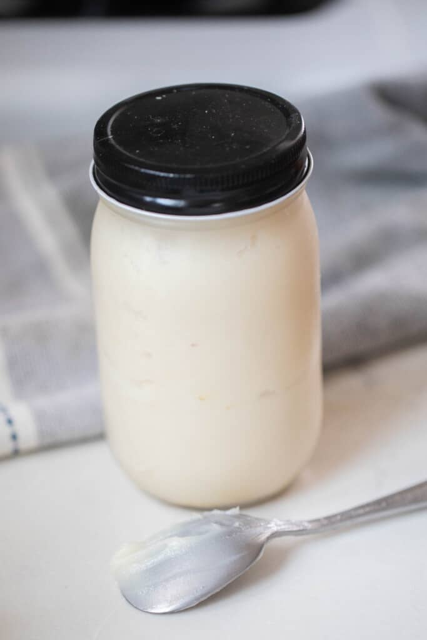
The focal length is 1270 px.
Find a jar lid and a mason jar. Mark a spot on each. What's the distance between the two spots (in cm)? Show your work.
Jar lid: pixel (199, 149), depth ≈ 42.0 cm
Mason jar: pixel (205, 292), depth ≈ 42.3 cm
Offset across the image ≈ 4.7 cm
Depth offset = 42.3 - 42.0 = 0.3 cm
Straight-line distance = sqrt(offset across the image^2 + depth offset^2) = sqrt(4.7^2 + 0.3^2) = 4.7 cm
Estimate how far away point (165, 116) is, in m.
0.44
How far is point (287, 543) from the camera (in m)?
0.47
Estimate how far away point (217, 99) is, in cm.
45.5
